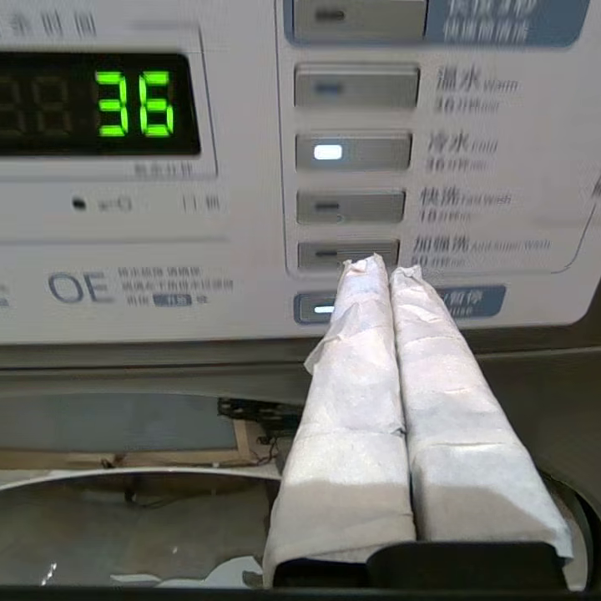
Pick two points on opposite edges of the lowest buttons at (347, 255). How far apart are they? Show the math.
True span ≈ 2.8 cm
Endpoints: (298, 257), (397, 255)
Span in pixels = √((397 − 298)² + (257 − 255)²) = 99 px
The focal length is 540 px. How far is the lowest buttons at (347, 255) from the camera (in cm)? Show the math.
Distance from the camera = focal length × true span / span in pixels = 540 × 2.8 / 99 = 15.3 cm
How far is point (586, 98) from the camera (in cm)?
12.8
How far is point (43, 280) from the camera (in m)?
0.146
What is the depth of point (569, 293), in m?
0.173
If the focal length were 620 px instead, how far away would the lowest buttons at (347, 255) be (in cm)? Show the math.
Distance from the camera = focal length × true span / span in pixels = 620 × 2.8 / 99 = 17.5 cm
